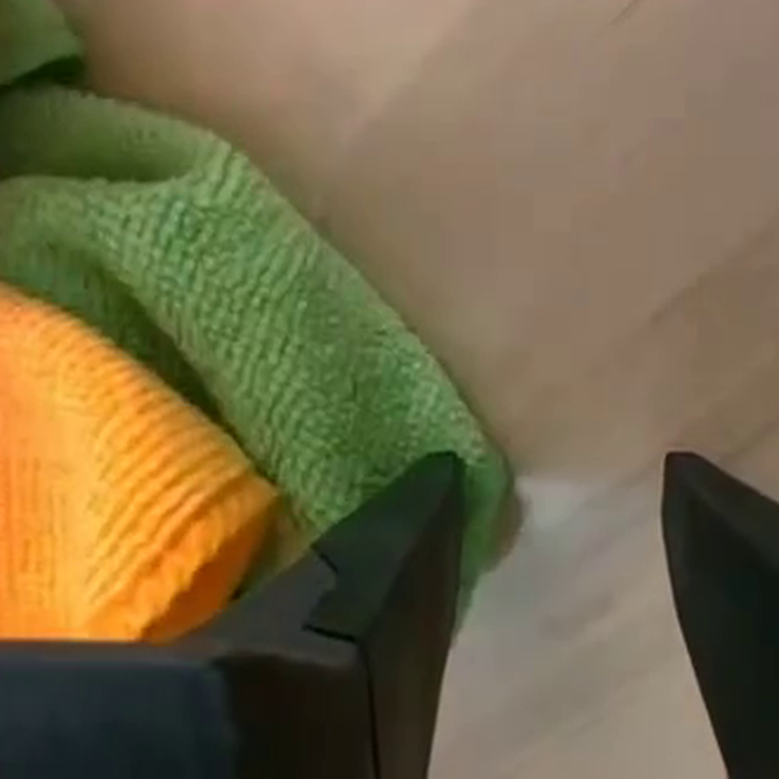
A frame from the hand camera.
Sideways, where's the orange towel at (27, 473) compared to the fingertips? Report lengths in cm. left: 6.9 centimeters
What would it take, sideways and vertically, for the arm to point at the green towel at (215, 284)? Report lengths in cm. left: 4.8 centimeters; up: 3.0 centimeters
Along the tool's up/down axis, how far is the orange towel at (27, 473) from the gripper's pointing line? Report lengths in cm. up: 1.0 centimeters
